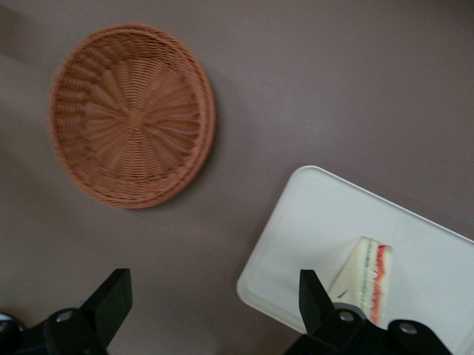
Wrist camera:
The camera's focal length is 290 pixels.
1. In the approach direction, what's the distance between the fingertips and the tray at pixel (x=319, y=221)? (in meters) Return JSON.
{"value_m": 0.305}
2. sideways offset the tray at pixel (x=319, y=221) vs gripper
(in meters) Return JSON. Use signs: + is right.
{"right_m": 0.147}
